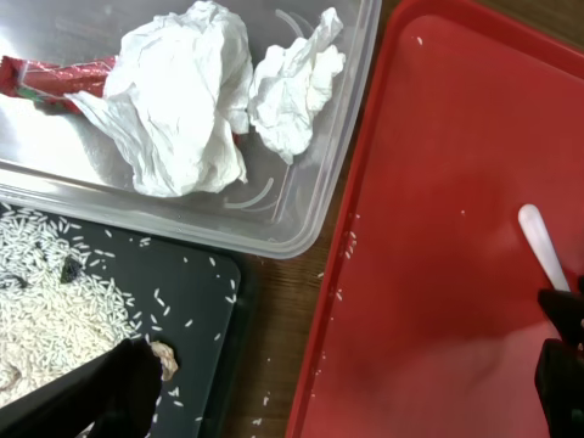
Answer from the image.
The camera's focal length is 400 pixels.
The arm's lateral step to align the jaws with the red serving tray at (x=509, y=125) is 5 inches to the right.
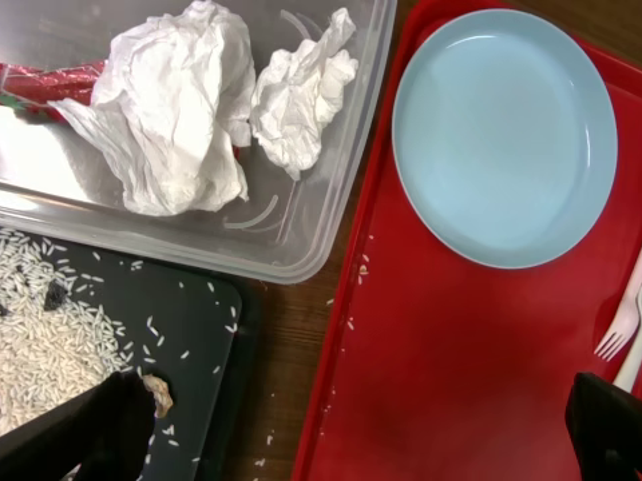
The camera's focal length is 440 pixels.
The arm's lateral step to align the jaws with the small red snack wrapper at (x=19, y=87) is 7 inches to the left.
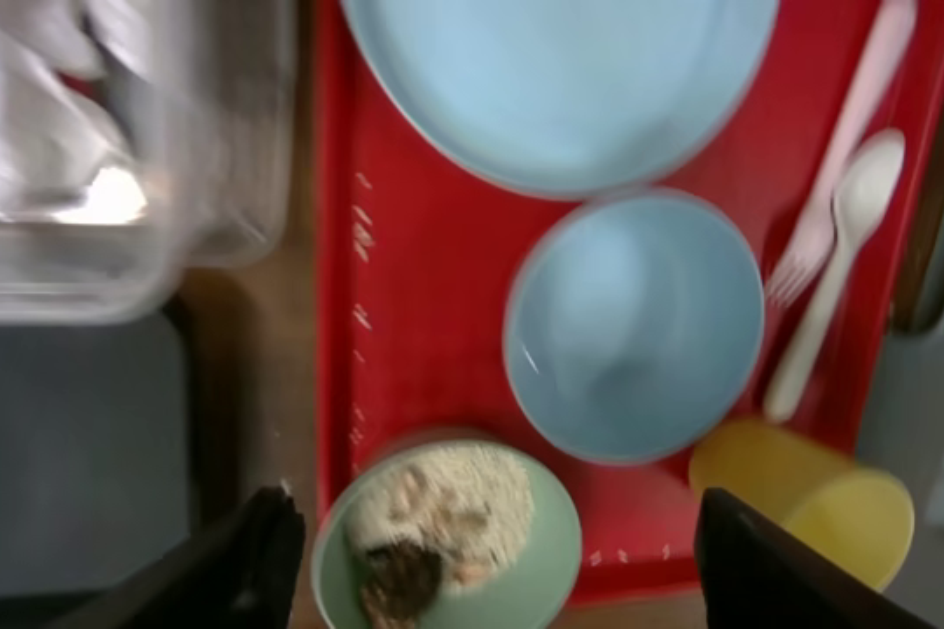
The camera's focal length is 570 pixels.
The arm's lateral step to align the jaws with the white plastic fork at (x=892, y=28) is 8 inches to the right.
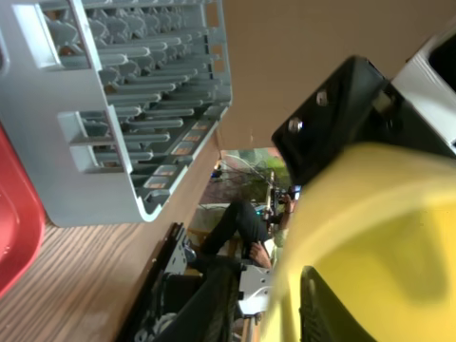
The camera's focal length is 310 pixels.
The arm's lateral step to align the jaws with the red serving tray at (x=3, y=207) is 9 inches to the left.
